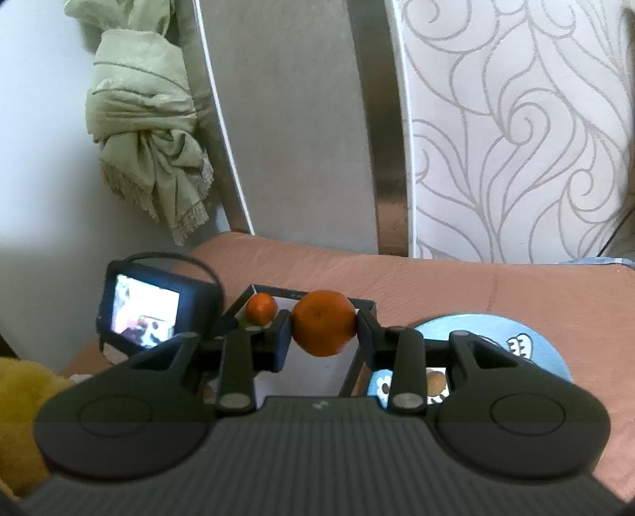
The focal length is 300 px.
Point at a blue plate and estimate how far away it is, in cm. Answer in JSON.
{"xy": [512, 335], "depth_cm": 26.2}
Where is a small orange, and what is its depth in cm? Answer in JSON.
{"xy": [322, 318], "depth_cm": 12.8}
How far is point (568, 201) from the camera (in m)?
0.378
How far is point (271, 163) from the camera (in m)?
0.526
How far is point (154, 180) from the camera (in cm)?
48.7
